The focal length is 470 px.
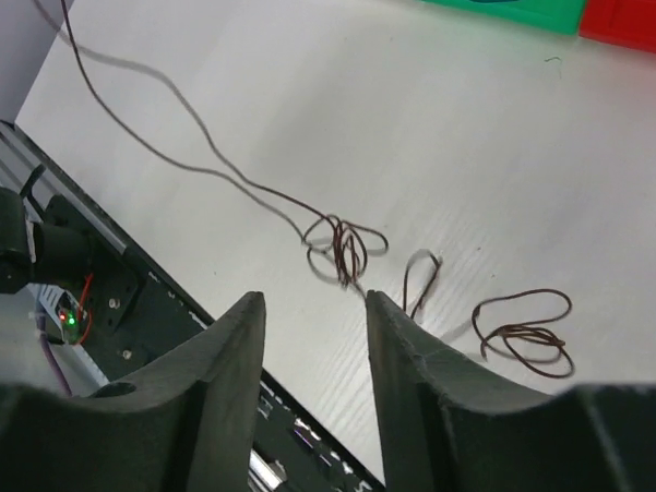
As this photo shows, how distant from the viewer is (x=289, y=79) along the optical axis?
42.5 centimetres

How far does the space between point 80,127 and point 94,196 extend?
0.10 meters

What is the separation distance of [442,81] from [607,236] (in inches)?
6.27

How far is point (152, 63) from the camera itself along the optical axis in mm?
520

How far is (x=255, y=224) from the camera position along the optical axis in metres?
0.42

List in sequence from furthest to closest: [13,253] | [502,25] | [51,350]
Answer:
[51,350] → [13,253] → [502,25]

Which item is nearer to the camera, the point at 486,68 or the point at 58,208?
the point at 486,68

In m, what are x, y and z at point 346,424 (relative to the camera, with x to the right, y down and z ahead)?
(0.014, 0.132, 0.347)

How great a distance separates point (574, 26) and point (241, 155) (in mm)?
278

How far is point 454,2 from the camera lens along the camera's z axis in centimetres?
32.9

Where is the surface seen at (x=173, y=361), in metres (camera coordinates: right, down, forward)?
(-0.030, 0.022, 0.089)

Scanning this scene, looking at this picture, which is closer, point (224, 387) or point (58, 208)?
point (224, 387)

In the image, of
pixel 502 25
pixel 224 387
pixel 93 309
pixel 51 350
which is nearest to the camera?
pixel 224 387

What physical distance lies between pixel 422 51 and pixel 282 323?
24.3cm

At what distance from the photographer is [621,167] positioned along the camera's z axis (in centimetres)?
29.1

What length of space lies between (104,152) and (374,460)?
439 millimetres

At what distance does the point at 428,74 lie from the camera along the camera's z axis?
362mm

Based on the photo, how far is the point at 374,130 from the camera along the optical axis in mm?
375

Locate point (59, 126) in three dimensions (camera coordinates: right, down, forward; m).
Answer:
(-0.341, -0.152, 0.588)

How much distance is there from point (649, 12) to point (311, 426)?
34.0 cm

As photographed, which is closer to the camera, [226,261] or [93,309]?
[226,261]

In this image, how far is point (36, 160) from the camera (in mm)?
599

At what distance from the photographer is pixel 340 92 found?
15.62 inches
